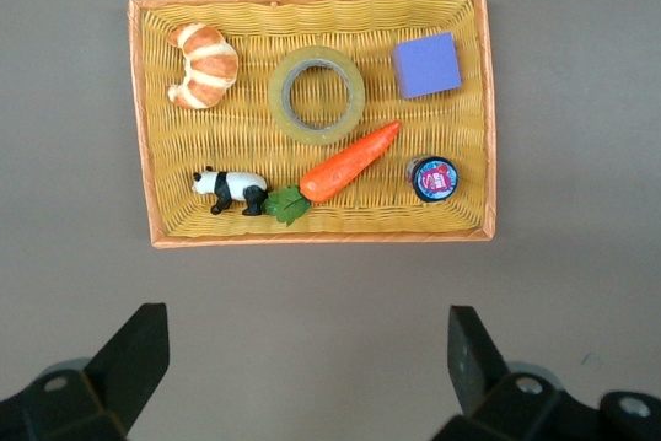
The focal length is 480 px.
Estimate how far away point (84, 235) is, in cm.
61.1
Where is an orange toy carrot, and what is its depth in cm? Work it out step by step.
Position in the image: (324, 179)
Endpoints: (271, 214), (392, 141)
Size in the image = √((392 − 271)² + (214 − 141)²) = 141 px
True size ≈ 16.6 cm
Distance = focal length × true size / size in the image = 480 × 16.6 / 141 = 56.5 cm
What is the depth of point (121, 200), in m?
0.61
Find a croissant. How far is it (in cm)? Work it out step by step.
Position in the image: (209, 57)
Endpoints: (202, 23), (203, 107)
Size in the image = √((203 − 202)² + (107 − 23)²) = 84 px
True size ≈ 9.6 cm
Distance = focal length × true size / size in the image = 480 × 9.6 / 84 = 54.9 cm
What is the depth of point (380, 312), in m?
0.61
